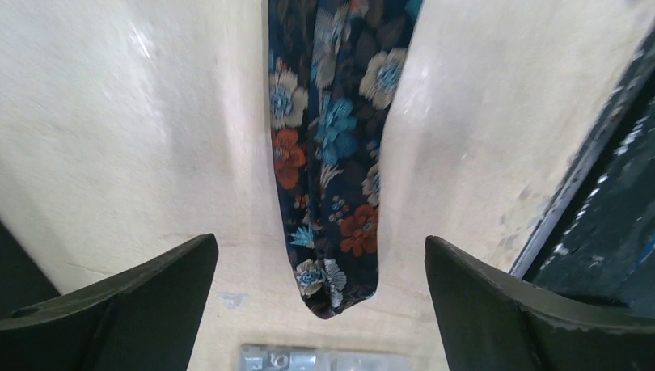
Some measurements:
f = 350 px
Input: point [452, 280] or point [230, 104] nearer to camera
Output: Point [452, 280]
Input: Is the camera more than 11cm away from point [500, 328]? Yes or no?
Output: No
Input: hey which is further back, point [288, 13] or point [117, 317]
Output: Point [288, 13]
